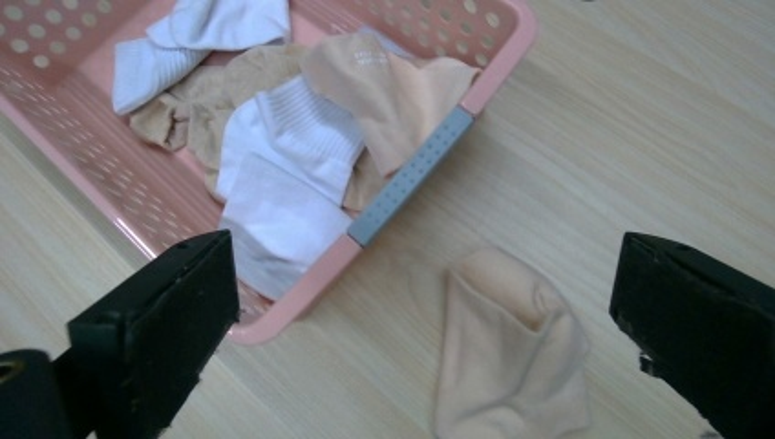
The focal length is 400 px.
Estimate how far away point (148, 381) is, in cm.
6.1
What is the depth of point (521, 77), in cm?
28.1
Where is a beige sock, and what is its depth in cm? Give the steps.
Position in the image: (512, 390)
Opposite edges: (445, 343), (587, 343)
Apparent size = 587 - 445 = 142 px
Physical size ≈ 8.3 cm
Distance from the camera = focal length · physical size / apparent size = 400 · 8.3 / 142 = 23.4 cm
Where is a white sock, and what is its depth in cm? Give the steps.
Position in the image: (216, 24)
Opposite edges: (150, 25), (289, 25)
Apparent size = 289 - 150 = 139 px
Physical size ≈ 10.2 cm
Distance from the camera = focal length · physical size / apparent size = 400 · 10.2 / 139 = 29.4 cm
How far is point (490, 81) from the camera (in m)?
0.188
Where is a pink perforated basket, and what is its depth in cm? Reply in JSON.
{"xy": [63, 74], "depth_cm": 30.0}
